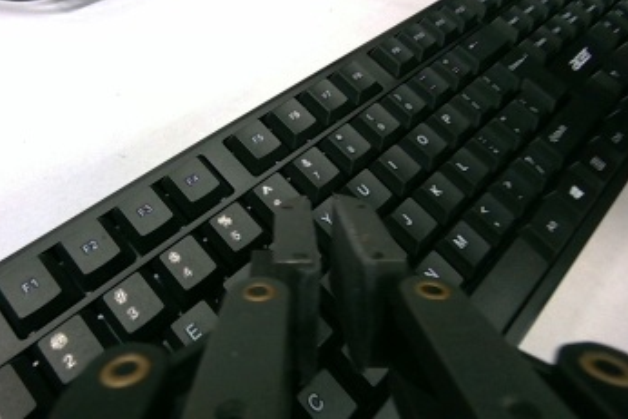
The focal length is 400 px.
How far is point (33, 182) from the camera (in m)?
0.148
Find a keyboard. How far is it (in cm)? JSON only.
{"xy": [480, 124], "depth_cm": 17.6}
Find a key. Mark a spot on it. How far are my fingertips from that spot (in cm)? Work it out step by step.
Where the fingertips would meet: pixel (322, 227), depth ≈ 11.4 cm
Key: pixel (193, 185), depth ≈ 13.3 cm
Forward = object depth − fingertip depth = 13.3 − 11.4 = 1.9 cm
Right of the fingertips ≈ -4.2 cm
Down from the fingertips ≈ -1.3 cm
Total distance = √(forward² + right² + down²) = √(1.9² + (-4.2)² + (-1.3)²) = 4.8 cm
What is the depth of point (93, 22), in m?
0.192
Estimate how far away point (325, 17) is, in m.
0.222
